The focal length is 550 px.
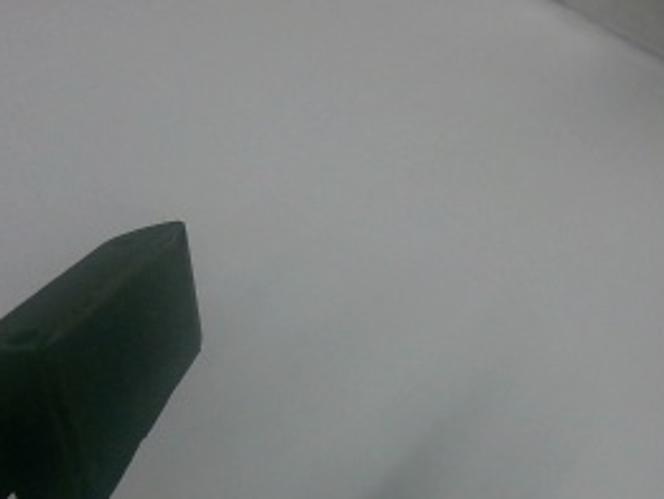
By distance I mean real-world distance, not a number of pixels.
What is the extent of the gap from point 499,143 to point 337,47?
0.115 metres

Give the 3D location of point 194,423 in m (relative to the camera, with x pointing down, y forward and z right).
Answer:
(0.051, 0.165, -0.039)

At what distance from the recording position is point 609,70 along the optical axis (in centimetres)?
37.2

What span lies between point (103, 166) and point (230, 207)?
5.4 centimetres

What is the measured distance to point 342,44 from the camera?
334 mm

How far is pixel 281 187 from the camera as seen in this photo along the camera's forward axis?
24.0 centimetres

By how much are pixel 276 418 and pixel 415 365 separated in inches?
1.99

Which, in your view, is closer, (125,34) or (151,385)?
(151,385)

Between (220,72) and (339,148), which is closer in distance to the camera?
(339,148)

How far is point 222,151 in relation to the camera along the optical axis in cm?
25.1

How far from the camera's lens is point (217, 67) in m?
0.298

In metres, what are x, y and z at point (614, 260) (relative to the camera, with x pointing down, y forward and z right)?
(0.005, 0.237, 0.129)

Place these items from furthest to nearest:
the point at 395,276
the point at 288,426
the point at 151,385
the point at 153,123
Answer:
the point at 153,123
the point at 395,276
the point at 288,426
the point at 151,385

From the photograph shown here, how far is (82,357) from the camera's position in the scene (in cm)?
6.9

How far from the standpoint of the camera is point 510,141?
290 millimetres

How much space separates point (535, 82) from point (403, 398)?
0.249 metres

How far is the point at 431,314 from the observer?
0.666 ft

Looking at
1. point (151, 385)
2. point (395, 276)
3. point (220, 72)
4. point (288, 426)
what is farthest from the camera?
point (220, 72)

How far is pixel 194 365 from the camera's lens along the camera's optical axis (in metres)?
0.178

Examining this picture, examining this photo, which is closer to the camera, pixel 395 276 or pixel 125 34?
pixel 395 276

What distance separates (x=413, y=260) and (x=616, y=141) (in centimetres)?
17.5

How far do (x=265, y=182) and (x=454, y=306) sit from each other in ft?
0.315

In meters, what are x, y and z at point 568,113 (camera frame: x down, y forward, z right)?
(-0.083, 0.321, 0.144)
